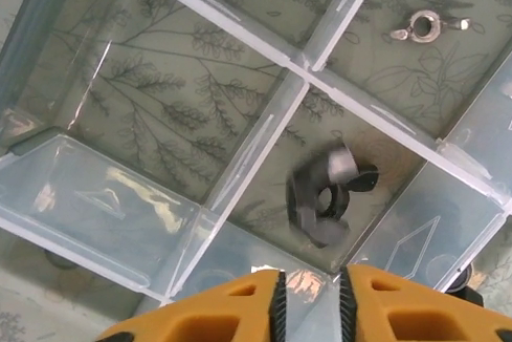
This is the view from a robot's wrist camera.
- Is the shortest distance from the blurred dark nut near (326, 195) to the gripper's pointing ray at most 34 mm? Reply YES or NO.
- YES
- is the robot's hand on the left or right of the silver wing nut near (425, 24) in this shot?
- Left
- Assess: does a 60 mm forward motion of the gripper leave the fingertips short of the silver wing nut near (425, 24)? Reply YES or NO.
- YES
- Is the blurred dark nut near (326, 195) located up or down from the silver wing nut near (425, 24), as seen in the picture?
- Down
- Would the gripper fingertips overshoot the blurred dark nut near (326, 195) given a forward move of 140 mm? Reply YES or NO.
- YES
